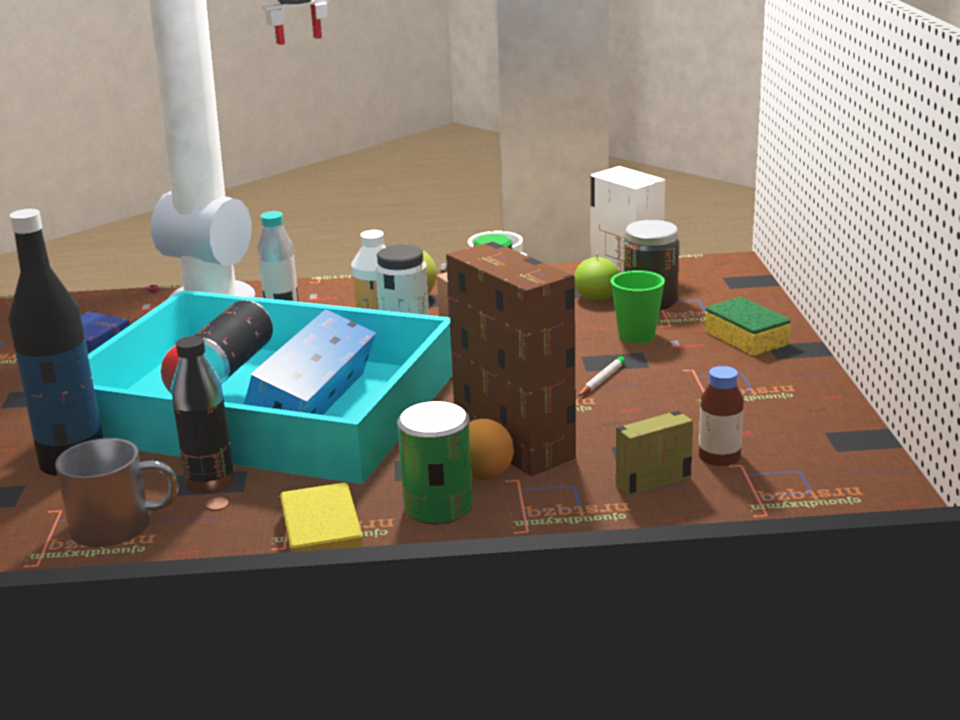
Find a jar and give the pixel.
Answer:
[654,254]

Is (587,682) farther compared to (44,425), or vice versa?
(44,425)

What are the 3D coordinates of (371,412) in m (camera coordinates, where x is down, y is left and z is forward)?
(0.058, 0.120, 1.428)

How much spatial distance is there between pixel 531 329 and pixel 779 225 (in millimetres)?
683

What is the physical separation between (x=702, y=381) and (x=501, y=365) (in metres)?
0.336

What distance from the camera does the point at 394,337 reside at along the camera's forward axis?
1.681m

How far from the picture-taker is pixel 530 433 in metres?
1.403

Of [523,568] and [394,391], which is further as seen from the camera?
[394,391]

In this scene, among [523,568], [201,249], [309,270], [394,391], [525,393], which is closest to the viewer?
[523,568]

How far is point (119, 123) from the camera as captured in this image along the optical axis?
4.588 metres

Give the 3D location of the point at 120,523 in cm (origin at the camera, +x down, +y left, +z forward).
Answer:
(16.8, 37.0, 132.6)

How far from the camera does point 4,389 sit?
168.3 centimetres

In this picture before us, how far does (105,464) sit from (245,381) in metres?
0.318

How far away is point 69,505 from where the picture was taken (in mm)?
1319

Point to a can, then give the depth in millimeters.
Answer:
(236, 337), 1549 millimeters

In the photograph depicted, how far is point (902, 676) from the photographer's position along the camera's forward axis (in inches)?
40.51

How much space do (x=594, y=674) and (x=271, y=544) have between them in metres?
0.441

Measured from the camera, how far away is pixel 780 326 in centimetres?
169.4

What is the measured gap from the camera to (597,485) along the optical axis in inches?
55.27
